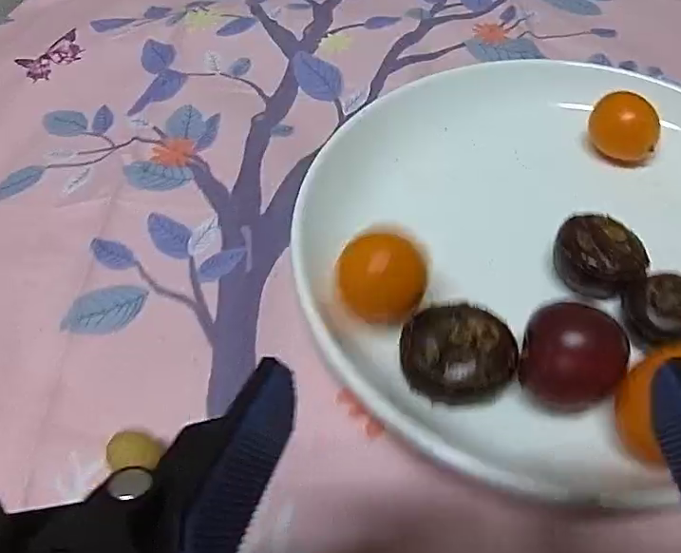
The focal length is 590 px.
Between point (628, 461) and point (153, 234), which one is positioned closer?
point (628, 461)

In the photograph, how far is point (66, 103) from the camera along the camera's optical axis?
0.38 meters

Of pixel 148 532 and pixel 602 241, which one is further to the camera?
pixel 602 241

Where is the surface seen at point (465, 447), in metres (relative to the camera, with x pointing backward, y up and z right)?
(-0.185, -0.057, 0.040)

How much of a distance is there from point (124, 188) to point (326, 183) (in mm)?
129

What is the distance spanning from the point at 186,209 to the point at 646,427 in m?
0.24

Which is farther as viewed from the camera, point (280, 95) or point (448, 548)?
point (280, 95)

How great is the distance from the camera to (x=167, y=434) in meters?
0.22

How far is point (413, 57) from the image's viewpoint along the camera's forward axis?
1.168 feet

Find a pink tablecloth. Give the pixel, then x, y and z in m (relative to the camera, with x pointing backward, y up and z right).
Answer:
[5, 278], at (-0.276, -0.006, -0.181)

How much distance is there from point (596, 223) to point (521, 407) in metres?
0.08

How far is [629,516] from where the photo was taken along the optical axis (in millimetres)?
172

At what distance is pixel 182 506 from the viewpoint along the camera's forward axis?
78 millimetres

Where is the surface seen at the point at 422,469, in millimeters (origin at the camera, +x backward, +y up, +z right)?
(-196, -68, 26)

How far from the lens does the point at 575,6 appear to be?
0.40 meters

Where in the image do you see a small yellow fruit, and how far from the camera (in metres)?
(133,451), 0.199 metres

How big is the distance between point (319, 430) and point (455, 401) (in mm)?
52

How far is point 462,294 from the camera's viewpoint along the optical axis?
0.792 feet

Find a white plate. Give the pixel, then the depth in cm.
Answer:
[480,164], 29.1 cm

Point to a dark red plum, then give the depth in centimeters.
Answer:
(572, 354), 17.8 centimeters

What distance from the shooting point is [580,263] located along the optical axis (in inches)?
8.51
